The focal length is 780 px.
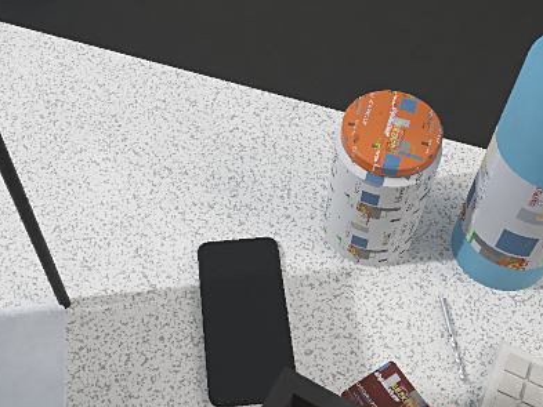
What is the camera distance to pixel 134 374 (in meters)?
0.642

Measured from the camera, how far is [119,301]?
0.677 m

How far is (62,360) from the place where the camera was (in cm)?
64.0

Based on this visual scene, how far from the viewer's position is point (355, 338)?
665 millimetres

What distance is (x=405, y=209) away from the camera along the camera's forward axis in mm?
625

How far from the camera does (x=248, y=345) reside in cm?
65.0
